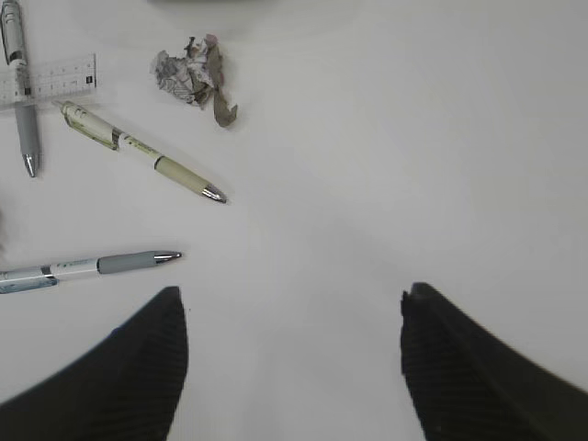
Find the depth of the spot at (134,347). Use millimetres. 86 mm.
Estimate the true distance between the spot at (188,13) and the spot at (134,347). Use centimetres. 30.4 cm.
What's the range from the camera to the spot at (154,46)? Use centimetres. 33.4 cm.
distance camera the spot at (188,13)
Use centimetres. 33.5 cm.
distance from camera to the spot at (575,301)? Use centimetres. 28.4 cm.
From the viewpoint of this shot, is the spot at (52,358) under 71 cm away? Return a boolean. True
